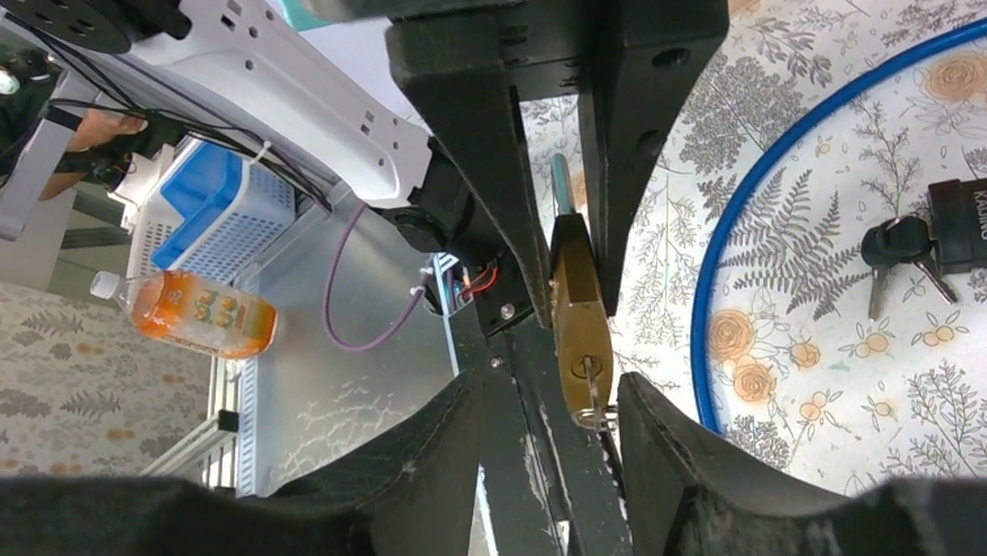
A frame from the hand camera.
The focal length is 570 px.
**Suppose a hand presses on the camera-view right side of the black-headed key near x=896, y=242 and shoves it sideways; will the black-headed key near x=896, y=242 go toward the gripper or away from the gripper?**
toward the gripper

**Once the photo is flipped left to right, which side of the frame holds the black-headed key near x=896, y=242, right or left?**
left

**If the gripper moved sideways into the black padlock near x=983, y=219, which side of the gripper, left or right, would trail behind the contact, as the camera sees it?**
left

